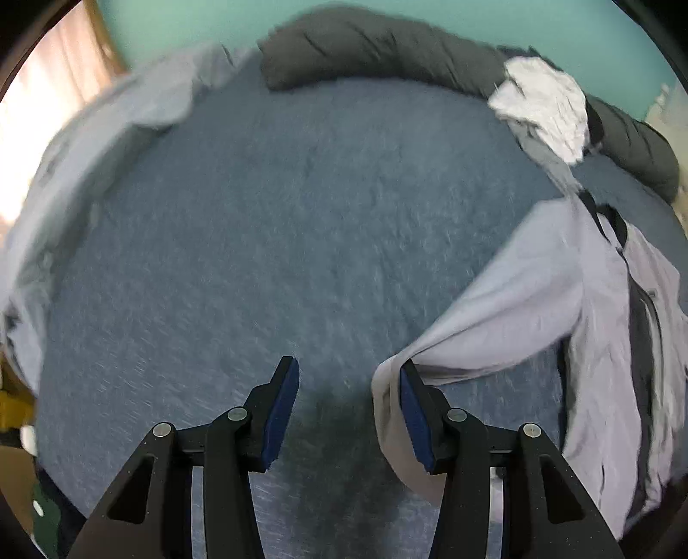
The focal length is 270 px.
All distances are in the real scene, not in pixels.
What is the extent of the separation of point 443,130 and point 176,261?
0.439 meters

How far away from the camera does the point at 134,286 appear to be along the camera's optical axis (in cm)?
22.8

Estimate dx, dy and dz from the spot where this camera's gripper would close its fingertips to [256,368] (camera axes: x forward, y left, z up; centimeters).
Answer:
(7.0, 6.9, -2.3)

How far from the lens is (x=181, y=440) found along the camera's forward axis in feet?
0.211

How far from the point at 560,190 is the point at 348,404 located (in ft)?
1.534

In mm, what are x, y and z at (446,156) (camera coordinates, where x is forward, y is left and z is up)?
(333, -150, 203)

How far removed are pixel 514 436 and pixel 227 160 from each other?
0.407 metres

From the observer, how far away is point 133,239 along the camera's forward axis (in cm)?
25.6

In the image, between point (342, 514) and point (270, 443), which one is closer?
point (270, 443)

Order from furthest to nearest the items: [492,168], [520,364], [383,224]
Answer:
[492,168] → [383,224] → [520,364]

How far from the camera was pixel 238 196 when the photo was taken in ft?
0.927

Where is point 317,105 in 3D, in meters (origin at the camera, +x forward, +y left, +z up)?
(0.391, 0.047, 0.342)

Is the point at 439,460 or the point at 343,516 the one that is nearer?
the point at 439,460

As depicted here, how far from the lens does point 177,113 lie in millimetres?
399

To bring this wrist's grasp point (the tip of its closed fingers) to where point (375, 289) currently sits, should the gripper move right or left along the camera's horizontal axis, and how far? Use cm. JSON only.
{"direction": "right", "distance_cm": 2.9}

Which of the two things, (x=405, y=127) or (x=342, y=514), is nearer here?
(x=342, y=514)

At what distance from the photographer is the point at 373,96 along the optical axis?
1.352ft

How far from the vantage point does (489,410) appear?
0.196m

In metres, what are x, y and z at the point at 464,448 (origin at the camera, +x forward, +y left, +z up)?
(0.060, -0.034, -0.042)

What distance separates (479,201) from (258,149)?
1.009ft

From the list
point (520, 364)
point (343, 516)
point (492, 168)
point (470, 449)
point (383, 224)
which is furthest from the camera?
point (492, 168)

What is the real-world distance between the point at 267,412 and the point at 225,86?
2.393 feet

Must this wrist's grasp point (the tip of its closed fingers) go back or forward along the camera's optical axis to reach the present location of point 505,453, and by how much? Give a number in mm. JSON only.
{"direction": "back", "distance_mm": 70}

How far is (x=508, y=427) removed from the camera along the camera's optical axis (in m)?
0.189

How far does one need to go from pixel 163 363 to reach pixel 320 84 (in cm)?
57.4

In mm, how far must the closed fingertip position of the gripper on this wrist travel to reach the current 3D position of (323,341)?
85

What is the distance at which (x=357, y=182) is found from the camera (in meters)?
0.297
